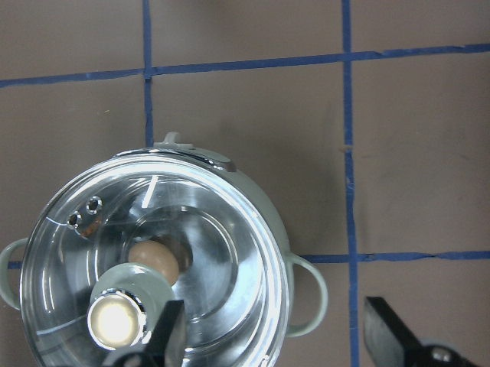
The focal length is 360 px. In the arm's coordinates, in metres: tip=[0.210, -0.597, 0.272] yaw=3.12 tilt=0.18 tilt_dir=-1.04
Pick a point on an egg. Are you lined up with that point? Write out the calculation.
Egg: pixel (151, 254)
Where the gripper would land: (277, 258)
Error right in the image ≈ -0.129 m
Error up in the image ≈ -0.004 m
Image right, in the arm's axes = (cos(yaw), sin(yaw)) = (cos(3.12), sin(3.12)) = (-1.000, 0.022)
Image up, in the arm's axes = (-sin(yaw), cos(yaw)) = (-0.022, -1.000)
Move = error right × image right + error up × image up = -0.129 × (-1.000, 0.022) + (-0.004) × (-0.022, -1.000) = (0.129, 0.001) m
Goal = tip + move = (0.210, -0.597) + (0.129, 0.001) = (0.339, -0.596) m
Length of the move = √(0.129² + 0.001²) = 0.129 m
Lined up (within 0.02 m)? 0.129 ≥ 0.02, so no
